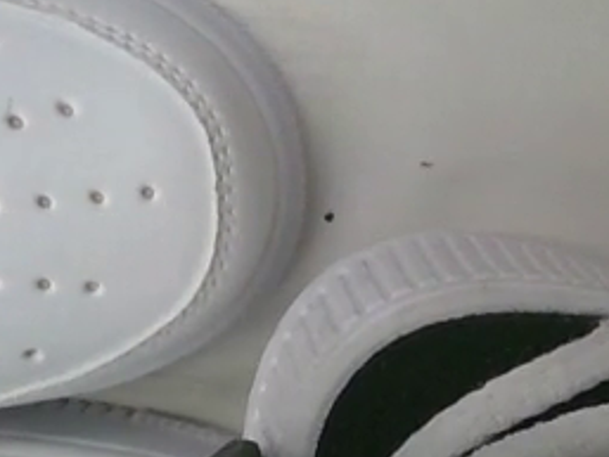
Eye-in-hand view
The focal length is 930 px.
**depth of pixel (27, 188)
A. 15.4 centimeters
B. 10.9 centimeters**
A

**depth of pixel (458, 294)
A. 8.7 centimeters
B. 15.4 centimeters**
B

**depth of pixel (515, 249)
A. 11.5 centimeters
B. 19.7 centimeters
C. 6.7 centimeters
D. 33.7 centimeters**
B

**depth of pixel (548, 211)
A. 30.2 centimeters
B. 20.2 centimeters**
B

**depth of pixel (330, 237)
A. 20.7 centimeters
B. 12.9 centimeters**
A

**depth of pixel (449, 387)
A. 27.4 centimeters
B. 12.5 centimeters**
B

